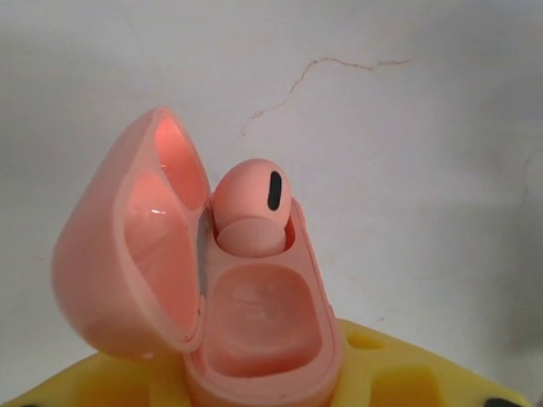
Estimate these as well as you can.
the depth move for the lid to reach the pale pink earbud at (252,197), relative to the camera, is farther
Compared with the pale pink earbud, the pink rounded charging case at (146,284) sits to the left in the photo.
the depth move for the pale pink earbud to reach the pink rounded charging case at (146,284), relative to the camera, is closer
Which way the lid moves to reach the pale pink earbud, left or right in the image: right.
